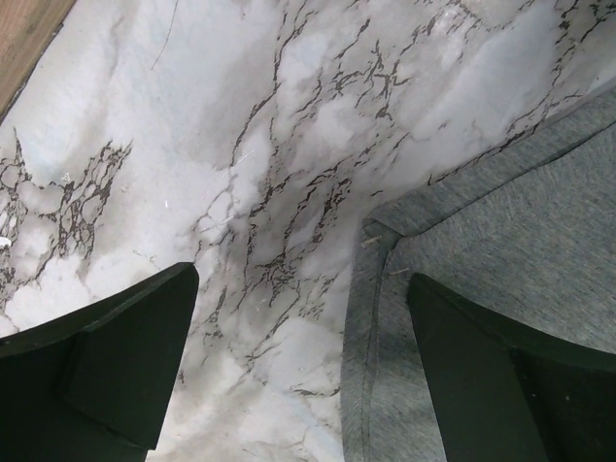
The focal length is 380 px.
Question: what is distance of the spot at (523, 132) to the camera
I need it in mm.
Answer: 130

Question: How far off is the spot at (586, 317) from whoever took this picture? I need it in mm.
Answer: 139

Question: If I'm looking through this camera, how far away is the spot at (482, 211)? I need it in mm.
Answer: 139

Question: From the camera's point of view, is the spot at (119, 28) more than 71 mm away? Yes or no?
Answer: yes

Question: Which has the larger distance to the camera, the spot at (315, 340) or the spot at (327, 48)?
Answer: spot at (315, 340)

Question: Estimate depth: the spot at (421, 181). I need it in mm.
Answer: 141

